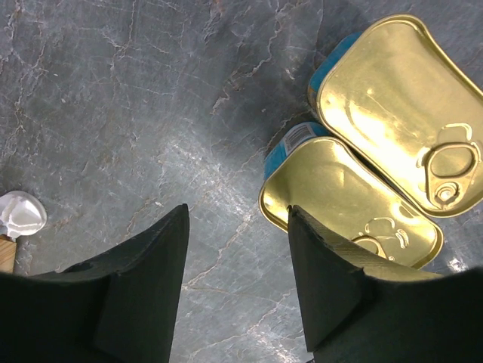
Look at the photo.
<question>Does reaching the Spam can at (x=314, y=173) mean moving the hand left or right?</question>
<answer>right</answer>
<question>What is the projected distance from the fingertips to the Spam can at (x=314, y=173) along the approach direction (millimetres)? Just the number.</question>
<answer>14</answer>
